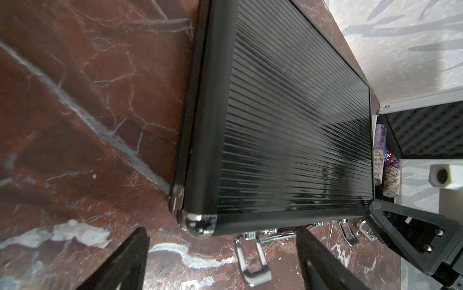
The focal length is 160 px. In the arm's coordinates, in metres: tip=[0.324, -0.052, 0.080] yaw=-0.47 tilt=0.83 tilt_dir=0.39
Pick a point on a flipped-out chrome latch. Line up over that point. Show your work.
Flipped-out chrome latch: pixel (253, 261)
Spot straight below the gripper: (226, 234)
Gap right in the image ≈ 0.082 m
Gap up in the image ≈ -0.067 m
Image right, in the arm's axes = (cos(yaw), sin(yaw)) = (cos(-0.47), sin(-0.47)) = (0.892, -0.453)
Image up, in the arm's axes = (-sin(yaw), cos(yaw)) = (0.453, 0.892)
Move = gap right * image right + gap up * image up = 0.082 * (0.892, -0.453) + (-0.067) * (0.453, 0.892) = (0.043, -0.097) m
Goal = tip + move = (0.324, -0.052) + (0.043, -0.097) = (0.367, -0.149) m
Distance to move = sqrt(0.043^2 + (-0.097)^2) = 0.106 m
Already lined up (within 0.02 m)? 0.106 >= 0.02, so no
